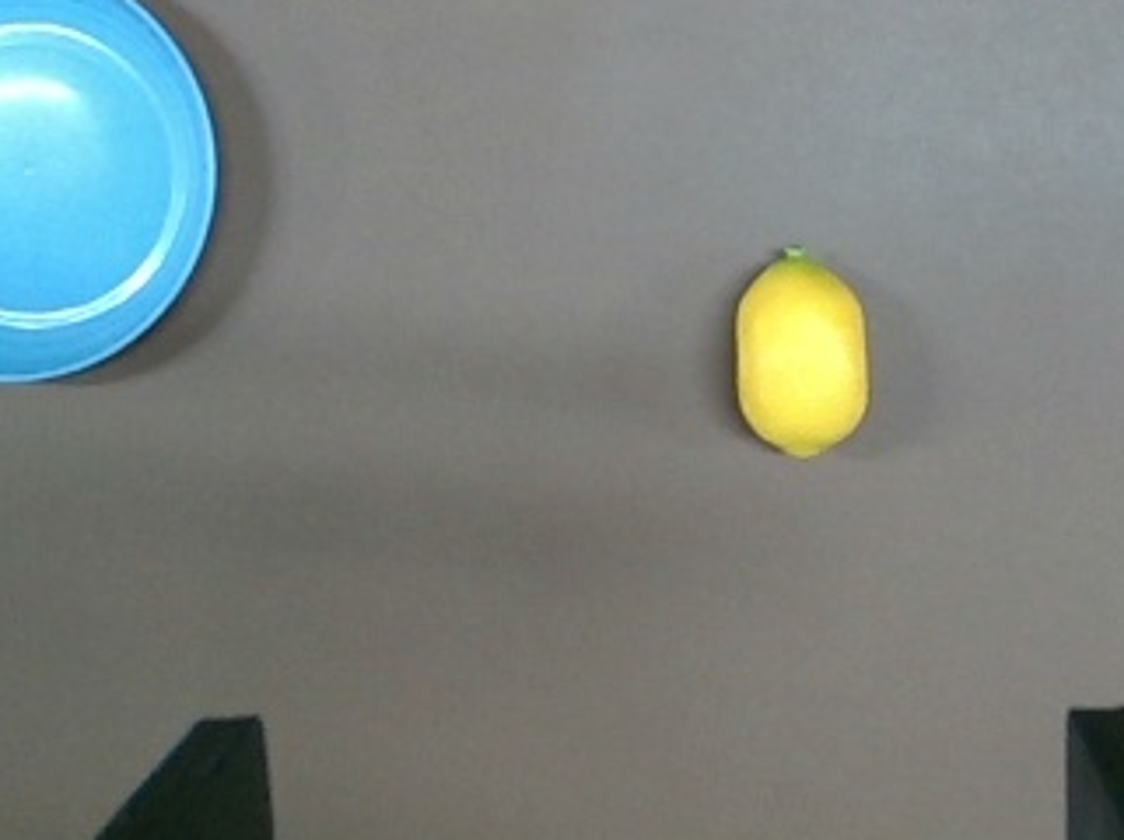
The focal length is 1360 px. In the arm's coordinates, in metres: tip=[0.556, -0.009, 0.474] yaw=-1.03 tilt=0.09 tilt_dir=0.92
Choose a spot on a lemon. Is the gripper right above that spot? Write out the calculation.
Lemon: at (803, 351)
Spot straight below the gripper: (761, 344)
Offset right in the picture ≈ 0.018 m
Offset up in the picture ≈ -0.003 m
Picture right, in the arm's axes = (cos(yaw), sin(yaw)) = (cos(-1.03), sin(-1.03)) = (0.515, -0.857)
Picture up, in the arm's axes = (-sin(yaw), cos(yaw)) = (0.857, 0.515)
Move = offset right × picture right + offset up × picture up = 0.018 × (0.515, -0.857) + (-0.003) × (0.857, 0.515) = (0.007, -0.017) m
New position = tip + move = (0.556, -0.009) + (0.007, -0.017) = (0.563, -0.026) m
Length of the move = √(0.007² + (-0.017)²) = 0.018 m
Lined up (within 0.02 m)? 0.018 < 0.02, so yes
